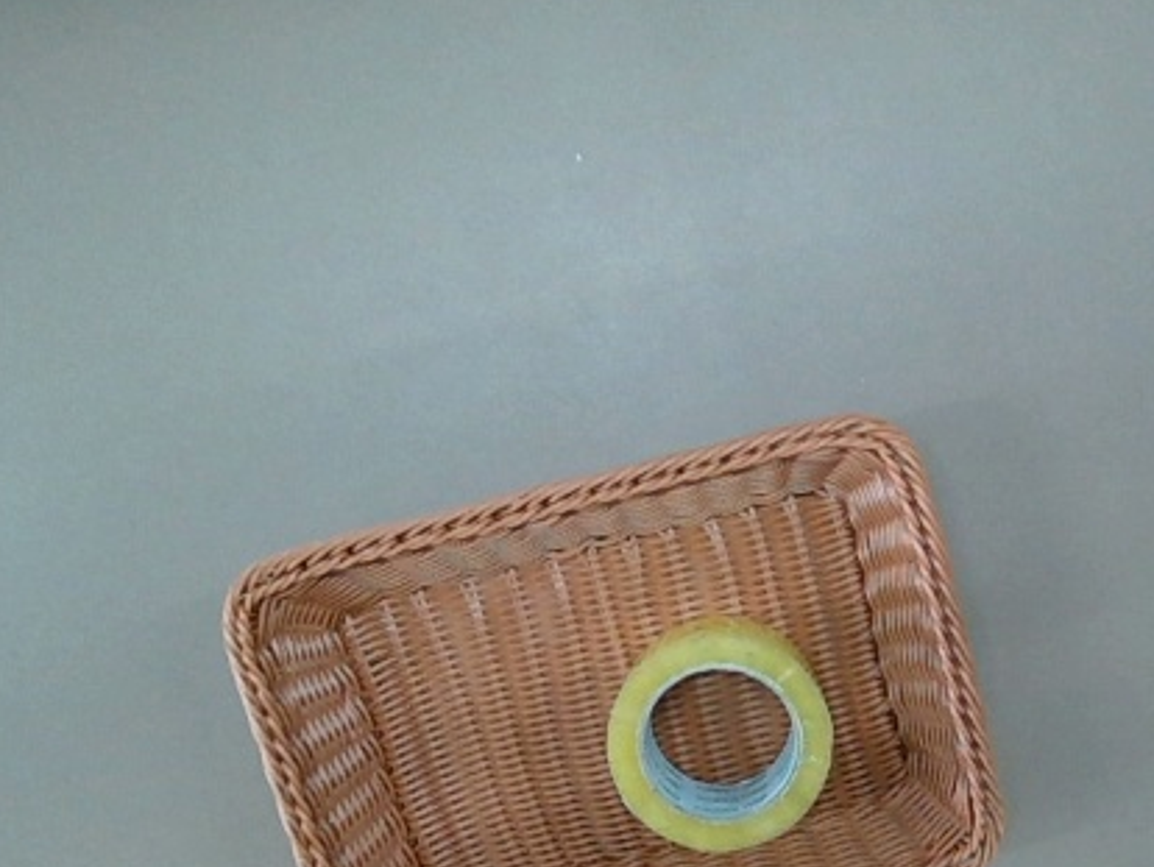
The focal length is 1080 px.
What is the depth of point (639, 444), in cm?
56.6
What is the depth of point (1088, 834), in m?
0.605
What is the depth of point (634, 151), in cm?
54.3
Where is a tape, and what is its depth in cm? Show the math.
Position in the image: (703, 815)
Edges: (666, 634), (768, 839)
Span in the image = sqrt((768 - 666)**2 + (839 - 634)**2) = 229 px
Physical span ~ 11.6 cm
Depth = focal length * physical span / span in the image = 1080 * 11.6 / 229 = 54.7 cm
